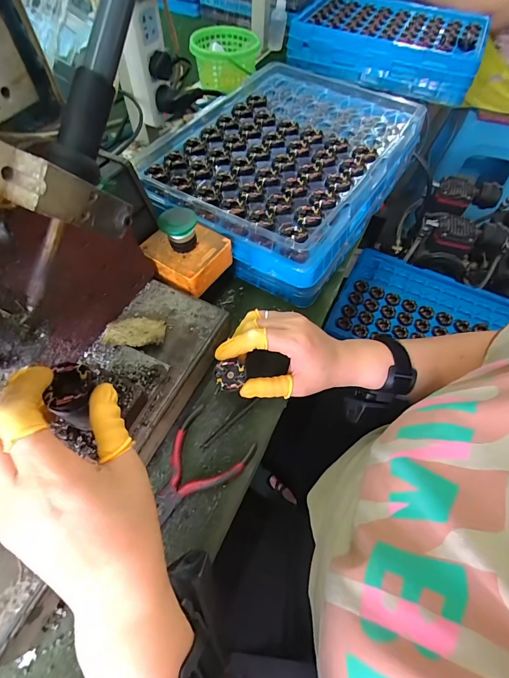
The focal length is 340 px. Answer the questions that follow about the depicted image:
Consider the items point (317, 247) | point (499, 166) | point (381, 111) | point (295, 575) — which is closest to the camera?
point (317, 247)

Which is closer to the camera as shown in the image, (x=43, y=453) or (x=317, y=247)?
(x=43, y=453)

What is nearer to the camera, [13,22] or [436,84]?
[13,22]

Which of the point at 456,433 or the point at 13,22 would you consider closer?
the point at 13,22

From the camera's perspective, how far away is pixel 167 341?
0.325m

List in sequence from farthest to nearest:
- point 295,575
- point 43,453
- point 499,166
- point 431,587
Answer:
point 499,166 > point 295,575 > point 431,587 > point 43,453

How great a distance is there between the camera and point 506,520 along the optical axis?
0.195 metres

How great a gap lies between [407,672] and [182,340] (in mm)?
269

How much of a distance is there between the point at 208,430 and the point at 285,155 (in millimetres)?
365

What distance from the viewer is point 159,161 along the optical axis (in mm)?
444

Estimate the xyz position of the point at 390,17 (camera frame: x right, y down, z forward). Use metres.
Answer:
(0.305, -0.724, 0.760)

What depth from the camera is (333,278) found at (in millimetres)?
434

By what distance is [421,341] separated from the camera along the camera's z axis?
407 mm

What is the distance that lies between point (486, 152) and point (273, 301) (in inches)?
54.59

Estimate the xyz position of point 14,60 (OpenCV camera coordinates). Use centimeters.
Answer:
(-9.6, -11.2, 13.6)

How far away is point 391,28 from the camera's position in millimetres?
726

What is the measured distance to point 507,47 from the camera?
3.446 feet

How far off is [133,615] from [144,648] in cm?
1.7

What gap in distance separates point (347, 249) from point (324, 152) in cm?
13.9

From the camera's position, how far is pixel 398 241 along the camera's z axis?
3.318 feet

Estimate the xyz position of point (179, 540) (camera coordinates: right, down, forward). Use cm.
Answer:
(-6.2, 16.7, 28.7)

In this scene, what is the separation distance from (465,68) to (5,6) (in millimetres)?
756

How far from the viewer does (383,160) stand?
450mm
